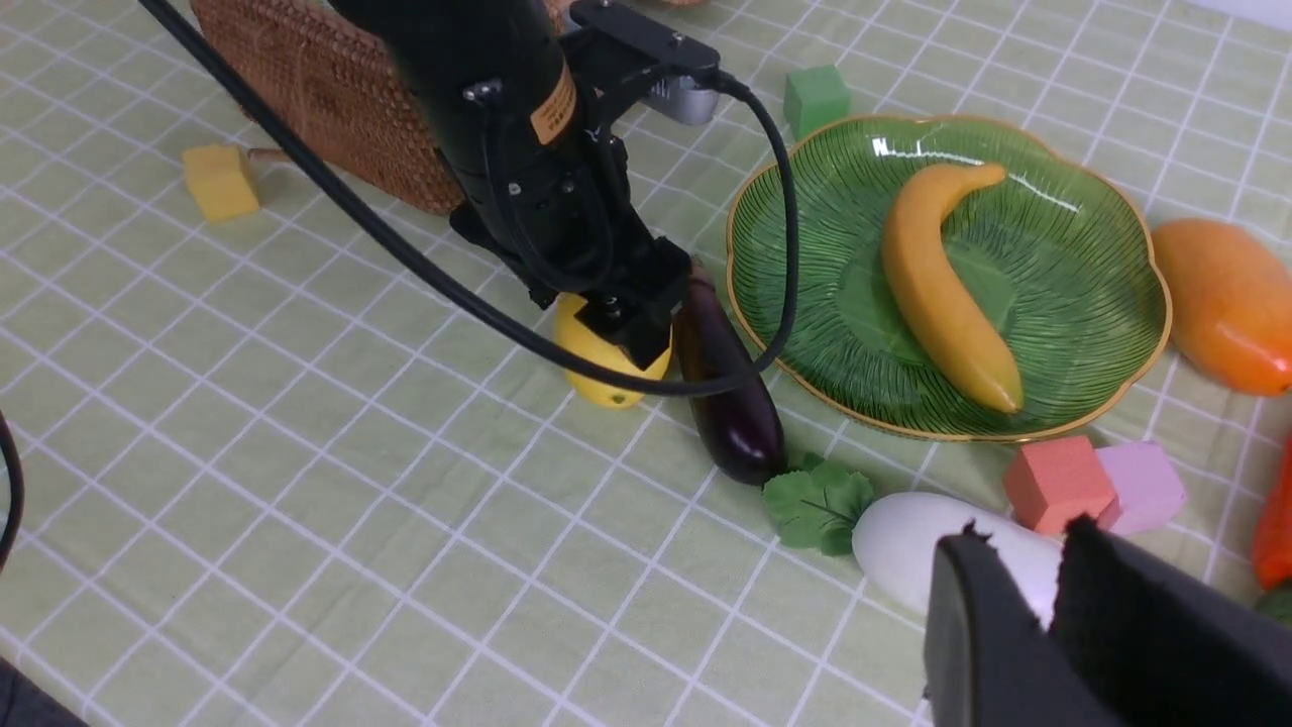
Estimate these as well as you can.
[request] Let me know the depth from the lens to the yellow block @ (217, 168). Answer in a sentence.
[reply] The depth is 59.3 cm.
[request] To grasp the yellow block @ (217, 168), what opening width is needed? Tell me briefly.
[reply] 4.1 cm
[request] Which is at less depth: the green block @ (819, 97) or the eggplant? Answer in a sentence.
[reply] I'd say the eggplant.
